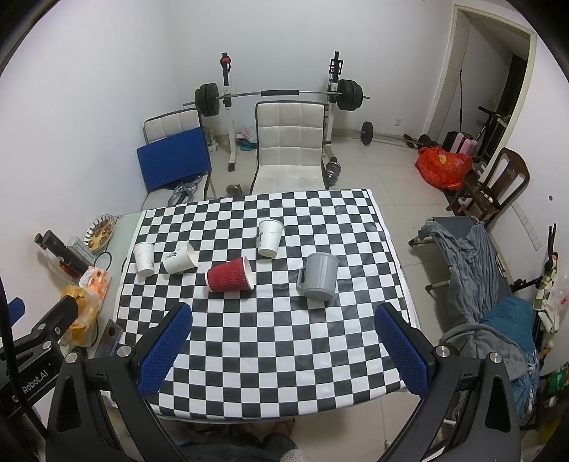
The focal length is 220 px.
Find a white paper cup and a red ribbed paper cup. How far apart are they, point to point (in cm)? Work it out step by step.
White paper cup: at (180, 258), depth ≈ 55.3 cm
Red ribbed paper cup: at (229, 274), depth ≈ 51.5 cm
Offset across the image ≈ 15.6 cm
Depth offset = 55.3 − 51.5 = 3.8 cm
Straight-line distance = √(offset across the image² + depth offset²) = √(15.6² + 3.8²) = 16.1 cm
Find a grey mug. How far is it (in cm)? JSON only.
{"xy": [317, 276], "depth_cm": 51.4}
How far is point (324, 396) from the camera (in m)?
0.416
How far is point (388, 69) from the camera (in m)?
1.647
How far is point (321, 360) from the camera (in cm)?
46.8
